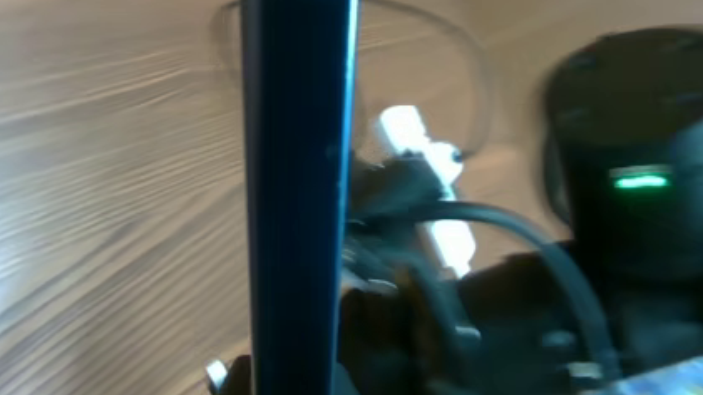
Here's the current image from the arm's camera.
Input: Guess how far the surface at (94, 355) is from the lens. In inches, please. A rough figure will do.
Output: 14 in
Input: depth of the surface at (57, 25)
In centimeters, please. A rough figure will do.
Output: 38 cm
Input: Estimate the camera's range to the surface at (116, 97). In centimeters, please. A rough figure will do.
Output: 40 cm
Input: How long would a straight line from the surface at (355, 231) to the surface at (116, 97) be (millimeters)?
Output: 295 mm
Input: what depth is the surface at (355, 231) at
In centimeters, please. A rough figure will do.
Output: 19 cm
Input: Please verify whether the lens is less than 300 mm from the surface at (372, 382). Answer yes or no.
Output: yes
